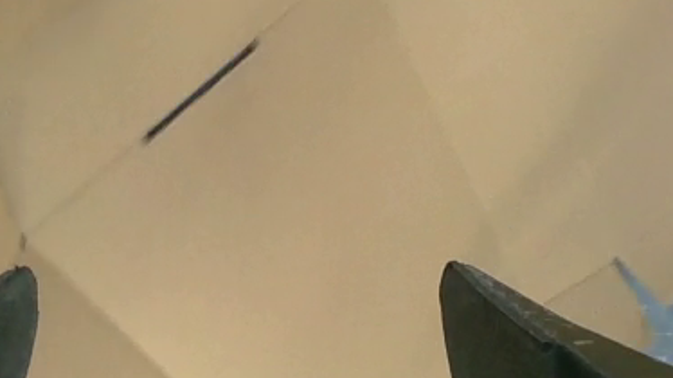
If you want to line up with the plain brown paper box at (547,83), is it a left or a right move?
right
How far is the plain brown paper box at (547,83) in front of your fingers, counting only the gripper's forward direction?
8.0 inches
